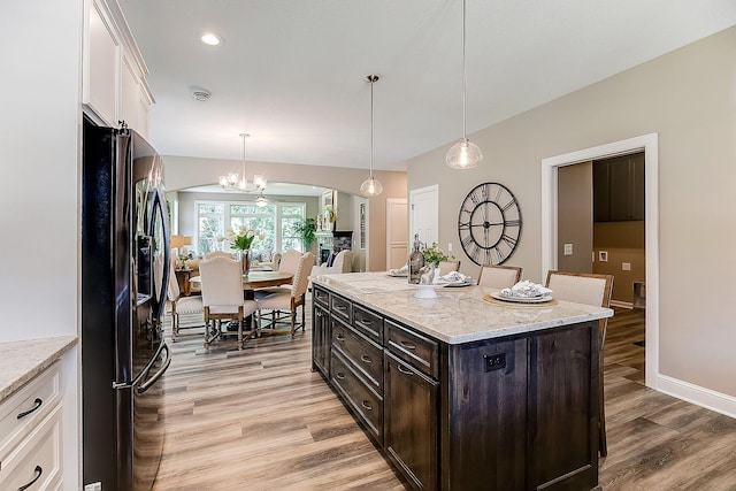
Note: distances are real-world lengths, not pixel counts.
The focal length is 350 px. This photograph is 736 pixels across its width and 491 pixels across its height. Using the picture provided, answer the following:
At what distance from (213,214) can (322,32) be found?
31.8 feet

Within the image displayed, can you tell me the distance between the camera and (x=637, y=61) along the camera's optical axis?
288cm

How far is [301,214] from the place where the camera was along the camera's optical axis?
39.4 ft

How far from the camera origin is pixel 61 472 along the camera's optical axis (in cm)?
126

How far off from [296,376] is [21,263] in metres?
2.27

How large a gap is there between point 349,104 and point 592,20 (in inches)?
89.5

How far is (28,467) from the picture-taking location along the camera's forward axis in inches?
41.8

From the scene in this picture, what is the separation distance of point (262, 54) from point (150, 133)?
3008mm

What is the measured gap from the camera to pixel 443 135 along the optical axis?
5004 mm

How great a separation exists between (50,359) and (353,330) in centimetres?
150

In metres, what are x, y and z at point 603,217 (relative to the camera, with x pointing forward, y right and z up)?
(6.05, 4.10, 0.48)

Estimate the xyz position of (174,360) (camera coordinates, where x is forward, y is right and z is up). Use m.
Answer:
(3.54, -1.97, -1.17)

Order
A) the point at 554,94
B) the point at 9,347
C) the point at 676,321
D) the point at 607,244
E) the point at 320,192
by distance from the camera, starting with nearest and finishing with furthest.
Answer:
the point at 9,347, the point at 676,321, the point at 554,94, the point at 607,244, the point at 320,192

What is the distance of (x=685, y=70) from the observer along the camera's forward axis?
2.66 m

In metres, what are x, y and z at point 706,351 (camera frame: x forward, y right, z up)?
(2.57, 2.51, -0.78)

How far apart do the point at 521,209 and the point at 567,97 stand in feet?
4.07

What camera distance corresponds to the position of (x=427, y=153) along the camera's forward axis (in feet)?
19.5

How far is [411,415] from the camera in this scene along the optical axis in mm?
1626

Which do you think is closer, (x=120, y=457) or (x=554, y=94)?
(x=120, y=457)

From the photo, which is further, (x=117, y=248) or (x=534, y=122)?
(x=534, y=122)

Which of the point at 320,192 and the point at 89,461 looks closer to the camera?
the point at 89,461

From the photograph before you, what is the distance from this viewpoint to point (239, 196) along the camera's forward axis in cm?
1123

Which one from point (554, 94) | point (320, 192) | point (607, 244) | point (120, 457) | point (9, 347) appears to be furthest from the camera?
point (320, 192)
